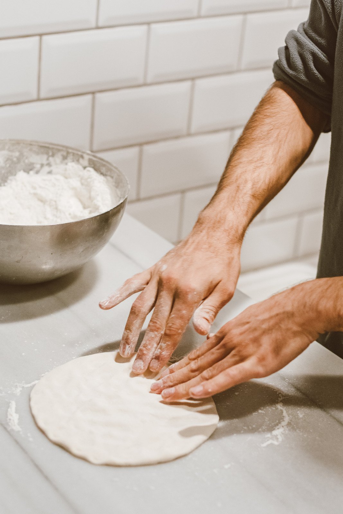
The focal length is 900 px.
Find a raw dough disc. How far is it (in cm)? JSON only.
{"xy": [116, 413], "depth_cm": 113.9}
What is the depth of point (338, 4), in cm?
137.2
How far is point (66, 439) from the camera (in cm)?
108.7
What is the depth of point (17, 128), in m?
1.598
